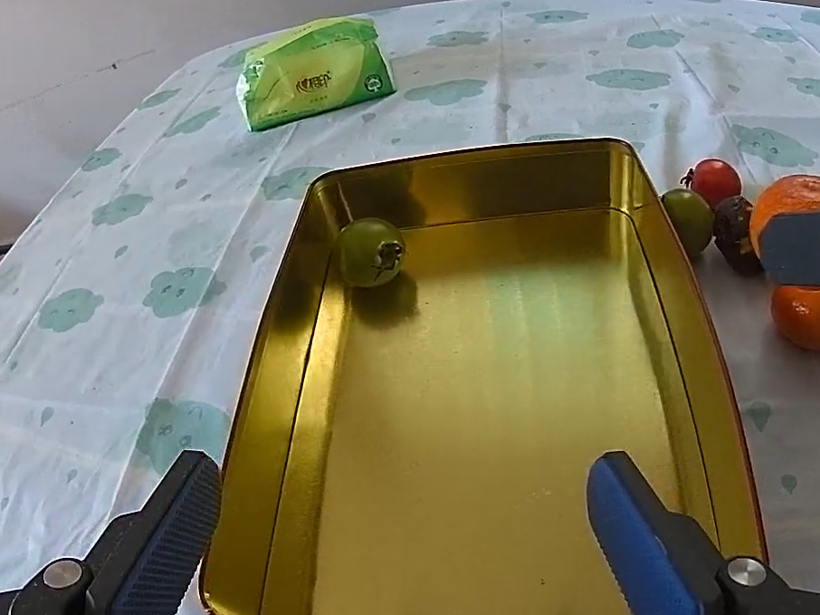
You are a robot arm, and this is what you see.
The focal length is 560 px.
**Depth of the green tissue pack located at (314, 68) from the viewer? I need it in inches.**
17.4 in

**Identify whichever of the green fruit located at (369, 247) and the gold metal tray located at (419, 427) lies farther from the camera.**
the green fruit

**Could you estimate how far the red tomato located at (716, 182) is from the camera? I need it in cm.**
27.3 cm

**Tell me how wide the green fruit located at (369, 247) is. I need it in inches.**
1.3 in

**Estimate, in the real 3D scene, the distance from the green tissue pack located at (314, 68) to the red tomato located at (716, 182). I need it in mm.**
333 mm

